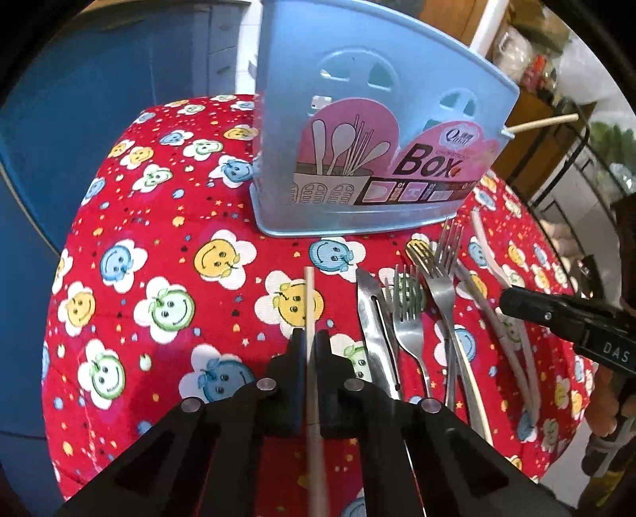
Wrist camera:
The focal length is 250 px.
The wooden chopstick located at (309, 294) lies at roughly 14.0 centimeters from the camera.
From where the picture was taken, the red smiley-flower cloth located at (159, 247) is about 14.0 centimeters away.
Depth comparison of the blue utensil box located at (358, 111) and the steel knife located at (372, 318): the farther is the steel knife.
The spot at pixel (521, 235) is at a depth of 23.3 centimeters.
